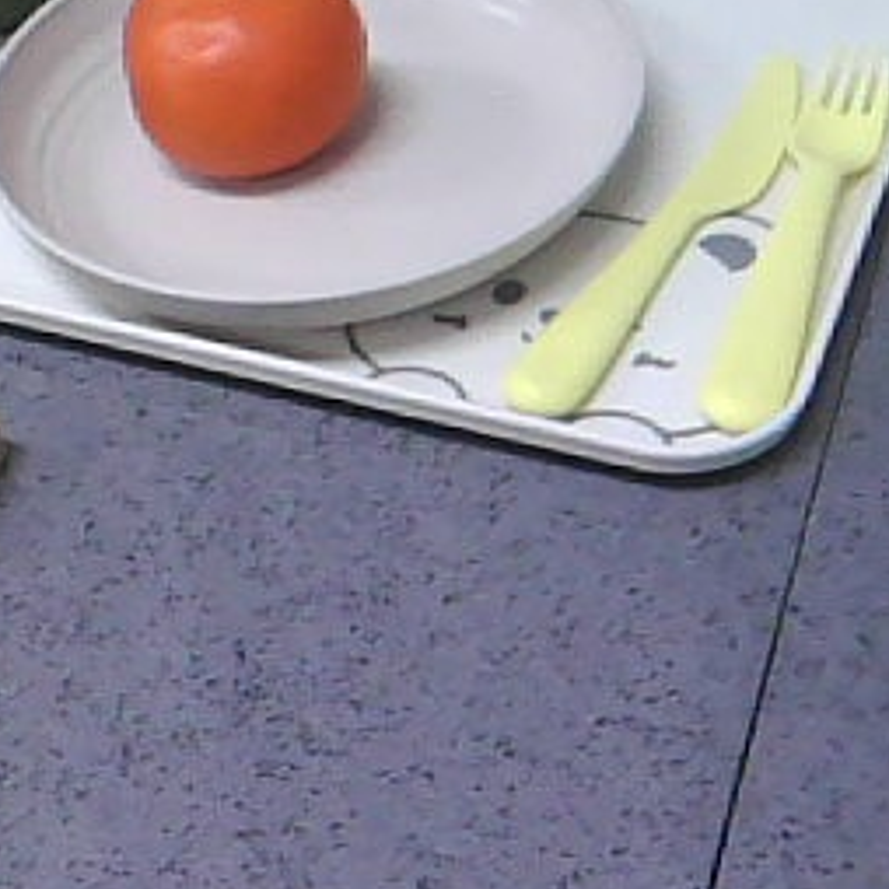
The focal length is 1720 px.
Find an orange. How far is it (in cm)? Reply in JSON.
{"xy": [243, 36], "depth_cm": 48.3}
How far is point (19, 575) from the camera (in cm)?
43.7
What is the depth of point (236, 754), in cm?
39.4
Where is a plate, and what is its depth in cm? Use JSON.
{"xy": [491, 127], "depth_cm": 53.4}
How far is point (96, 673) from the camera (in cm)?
41.4
